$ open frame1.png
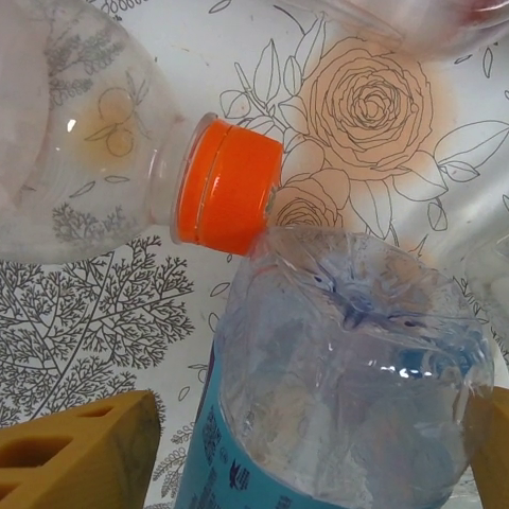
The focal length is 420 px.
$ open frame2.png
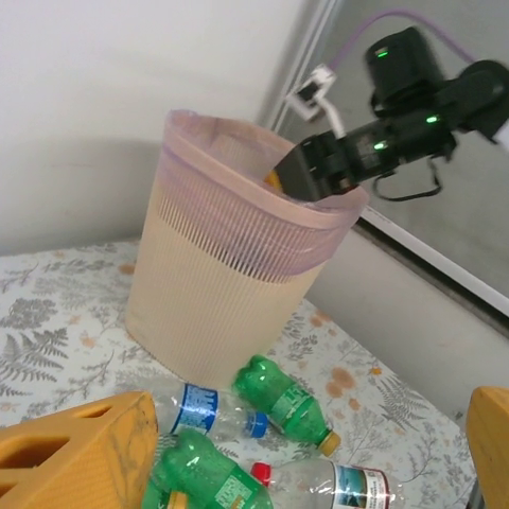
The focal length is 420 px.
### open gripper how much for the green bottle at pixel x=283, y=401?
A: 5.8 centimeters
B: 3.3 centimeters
A: 5.8 centimeters

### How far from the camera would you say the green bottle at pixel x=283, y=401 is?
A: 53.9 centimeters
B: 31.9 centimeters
A: 53.9 centimeters

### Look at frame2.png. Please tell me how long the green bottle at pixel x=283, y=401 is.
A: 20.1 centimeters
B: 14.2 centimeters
B: 14.2 centimeters

